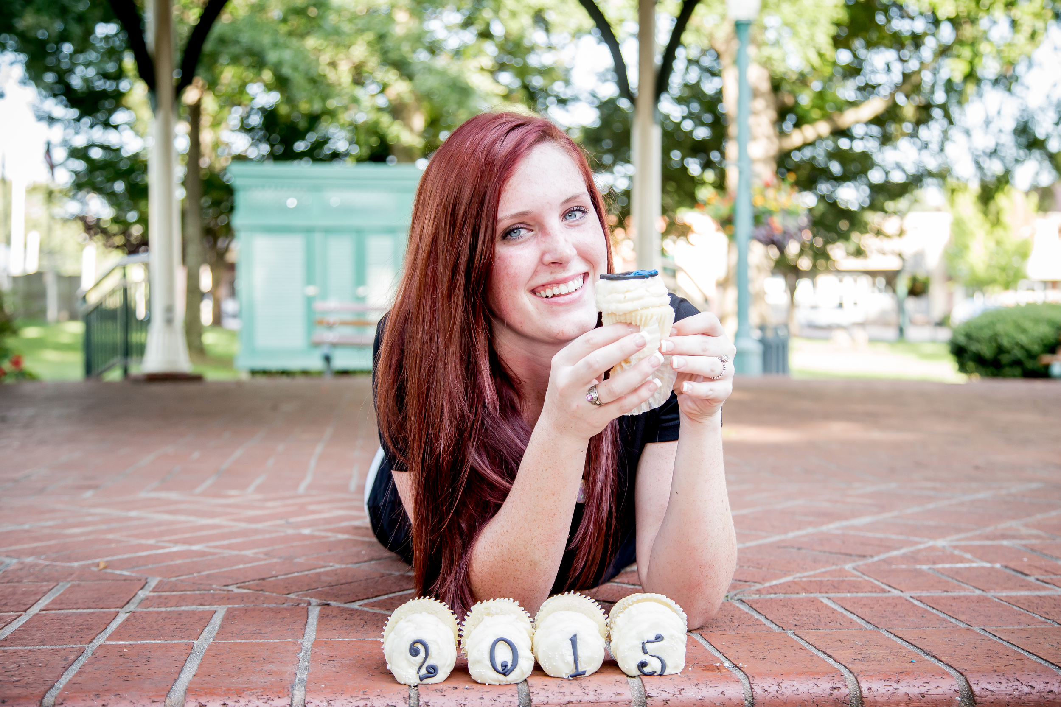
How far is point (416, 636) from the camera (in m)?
1.523
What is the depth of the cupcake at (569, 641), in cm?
155.6
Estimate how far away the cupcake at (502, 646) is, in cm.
154.0
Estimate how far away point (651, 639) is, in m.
1.566
